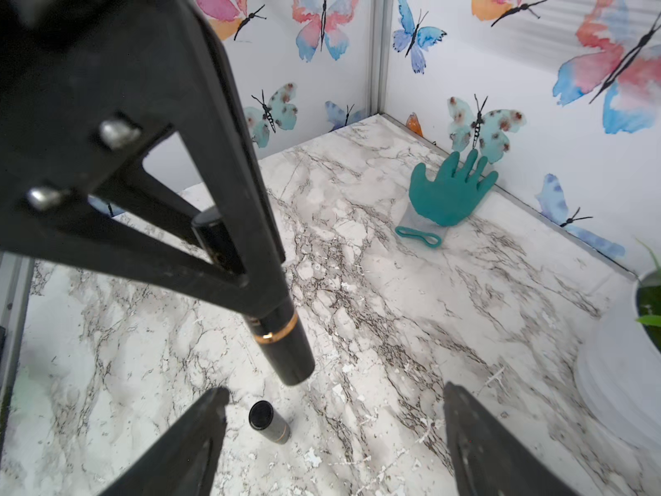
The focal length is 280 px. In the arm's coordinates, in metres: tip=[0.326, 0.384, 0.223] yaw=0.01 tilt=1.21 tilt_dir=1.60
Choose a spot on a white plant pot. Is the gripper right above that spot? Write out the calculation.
White plant pot: pixel (636, 387)
Where the gripper would land: (338, 476)
Gap right in the image ≈ 0.224 m
Gap up in the image ≈ 0.043 m
Image right, in the arm's axes = (cos(yaw), sin(yaw)) = (cos(0.01), sin(0.01)) = (1.000, 0.010)
Image up, in the arm's axes = (-sin(yaw), cos(yaw)) = (-0.010, 1.000)
Move = gap right × image right + gap up × image up = 0.224 × (1.000, 0.010) + 0.043 × (-0.010, 1.000) = (0.224, 0.045) m
Target = tip + move = (0.326, 0.384) + (0.224, 0.045) = (0.550, 0.429) m
Distance to move = √(0.224² + 0.045²) = 0.228 m
Lined up (within 0.02 m)? 0.228 ≥ 0.02, so no
